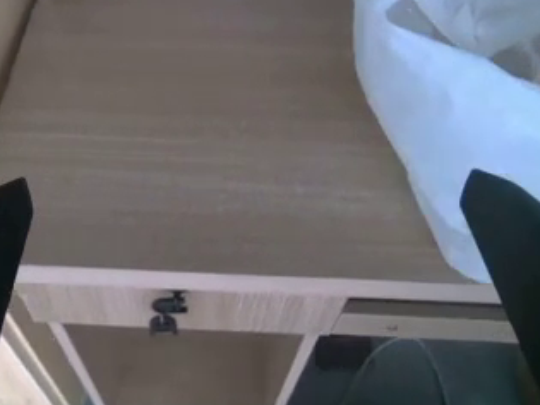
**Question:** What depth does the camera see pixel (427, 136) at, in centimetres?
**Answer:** 37.4 centimetres

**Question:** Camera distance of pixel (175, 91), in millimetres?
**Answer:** 530 millimetres

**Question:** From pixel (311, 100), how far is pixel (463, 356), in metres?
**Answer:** 0.824 metres

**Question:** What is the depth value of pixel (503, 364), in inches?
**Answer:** 46.2 inches

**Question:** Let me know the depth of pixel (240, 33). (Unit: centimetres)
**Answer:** 59.0 centimetres

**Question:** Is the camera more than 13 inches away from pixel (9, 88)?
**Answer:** yes

